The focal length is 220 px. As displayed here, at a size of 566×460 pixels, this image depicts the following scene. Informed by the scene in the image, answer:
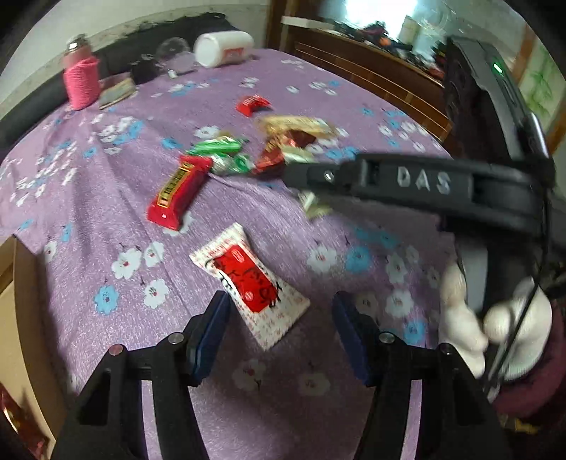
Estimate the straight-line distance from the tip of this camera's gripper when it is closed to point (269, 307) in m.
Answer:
0.011

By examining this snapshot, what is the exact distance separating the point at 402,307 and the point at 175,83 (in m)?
0.475

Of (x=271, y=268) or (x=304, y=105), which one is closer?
(x=271, y=268)

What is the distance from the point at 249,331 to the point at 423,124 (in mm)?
967

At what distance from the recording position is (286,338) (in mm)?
122

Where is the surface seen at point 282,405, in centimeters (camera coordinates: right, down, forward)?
(0.0, 9.7, 9.9)

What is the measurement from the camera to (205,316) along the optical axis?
92 millimetres

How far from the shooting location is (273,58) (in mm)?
410

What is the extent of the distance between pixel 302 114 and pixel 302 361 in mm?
281

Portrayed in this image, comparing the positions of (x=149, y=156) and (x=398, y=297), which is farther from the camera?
(x=149, y=156)

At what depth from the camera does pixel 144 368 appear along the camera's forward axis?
0.058m

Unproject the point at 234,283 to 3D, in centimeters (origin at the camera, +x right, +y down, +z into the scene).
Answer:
(-3.0, 2.9, 13.2)

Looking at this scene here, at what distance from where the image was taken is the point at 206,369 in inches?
2.63

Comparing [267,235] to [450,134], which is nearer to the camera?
[267,235]

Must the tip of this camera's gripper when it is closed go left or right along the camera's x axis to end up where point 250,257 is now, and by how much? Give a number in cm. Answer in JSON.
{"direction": "left", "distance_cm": 2.0}

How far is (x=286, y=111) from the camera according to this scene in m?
0.259

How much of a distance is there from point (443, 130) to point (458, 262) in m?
0.874

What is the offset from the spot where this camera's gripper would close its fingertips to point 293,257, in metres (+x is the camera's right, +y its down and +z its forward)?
(0.009, -0.022, 0.020)

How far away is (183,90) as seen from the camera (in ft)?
0.901

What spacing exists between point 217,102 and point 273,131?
118 millimetres

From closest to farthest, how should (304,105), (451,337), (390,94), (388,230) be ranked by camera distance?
1. (451,337)
2. (388,230)
3. (304,105)
4. (390,94)

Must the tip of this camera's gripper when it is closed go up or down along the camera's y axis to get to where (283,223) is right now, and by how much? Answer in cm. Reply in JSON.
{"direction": "up", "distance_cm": 4.6}

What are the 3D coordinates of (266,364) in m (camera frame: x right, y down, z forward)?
(-0.009, 0.074, 0.112)

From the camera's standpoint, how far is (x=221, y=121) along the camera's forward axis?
0.228 m

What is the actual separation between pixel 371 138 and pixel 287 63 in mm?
320

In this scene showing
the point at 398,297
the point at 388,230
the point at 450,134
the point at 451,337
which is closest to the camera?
the point at 451,337

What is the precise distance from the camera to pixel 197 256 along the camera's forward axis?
0.461ft
